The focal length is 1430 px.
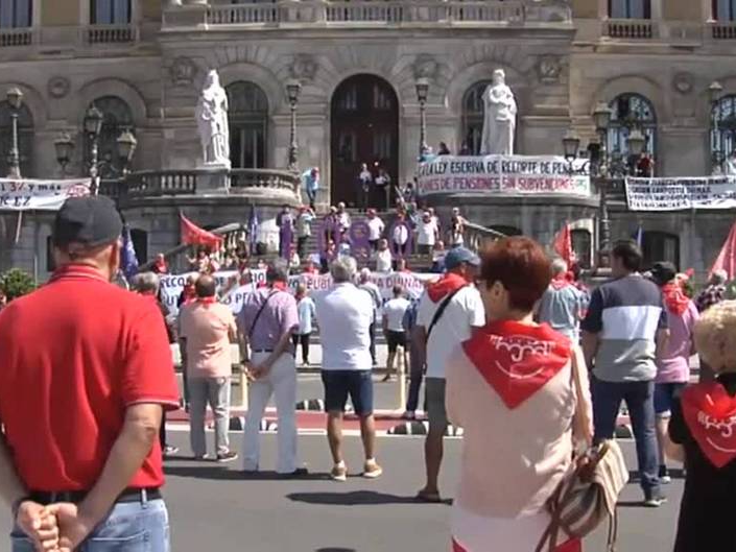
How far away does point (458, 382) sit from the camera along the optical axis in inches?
238

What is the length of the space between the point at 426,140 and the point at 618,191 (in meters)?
6.41

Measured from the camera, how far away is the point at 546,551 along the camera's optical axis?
576cm

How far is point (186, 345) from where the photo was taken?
14.2 metres

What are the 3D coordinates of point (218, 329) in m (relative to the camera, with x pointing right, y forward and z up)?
(-1.47, 14.05, -0.52)

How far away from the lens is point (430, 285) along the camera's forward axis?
12446 mm

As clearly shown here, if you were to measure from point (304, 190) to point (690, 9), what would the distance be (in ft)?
50.5

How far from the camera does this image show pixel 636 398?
11.4 m

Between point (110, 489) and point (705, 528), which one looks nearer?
point (110, 489)

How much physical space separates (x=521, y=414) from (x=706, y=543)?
94 centimetres

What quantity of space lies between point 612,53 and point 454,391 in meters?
43.9

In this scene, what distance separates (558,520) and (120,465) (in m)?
1.83

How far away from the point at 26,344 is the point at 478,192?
34.3m

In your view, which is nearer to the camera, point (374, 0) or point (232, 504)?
point (232, 504)

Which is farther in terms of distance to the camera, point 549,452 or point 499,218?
point 499,218

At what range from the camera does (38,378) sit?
509cm

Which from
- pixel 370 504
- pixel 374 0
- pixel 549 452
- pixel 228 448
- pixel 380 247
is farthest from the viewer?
pixel 374 0

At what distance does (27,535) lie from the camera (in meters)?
5.07

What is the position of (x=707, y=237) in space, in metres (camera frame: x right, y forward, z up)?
(10.19, 43.00, 1.16)

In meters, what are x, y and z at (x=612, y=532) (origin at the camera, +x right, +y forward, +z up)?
(1.00, 5.89, -1.06)

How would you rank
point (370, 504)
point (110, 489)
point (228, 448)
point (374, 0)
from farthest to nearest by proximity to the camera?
1. point (374, 0)
2. point (228, 448)
3. point (370, 504)
4. point (110, 489)

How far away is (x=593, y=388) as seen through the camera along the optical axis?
11501 millimetres

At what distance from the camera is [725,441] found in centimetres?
594
